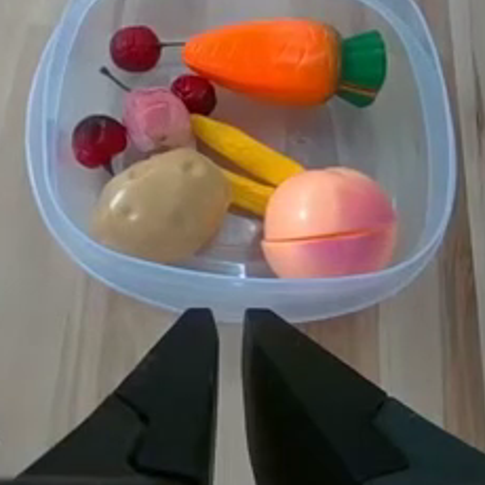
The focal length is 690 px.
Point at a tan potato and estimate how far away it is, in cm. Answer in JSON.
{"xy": [161, 209], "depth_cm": 27.2}
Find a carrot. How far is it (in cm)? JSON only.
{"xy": [283, 60], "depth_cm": 30.3}
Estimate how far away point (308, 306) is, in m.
0.29
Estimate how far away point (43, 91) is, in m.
0.33
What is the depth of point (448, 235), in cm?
31.7
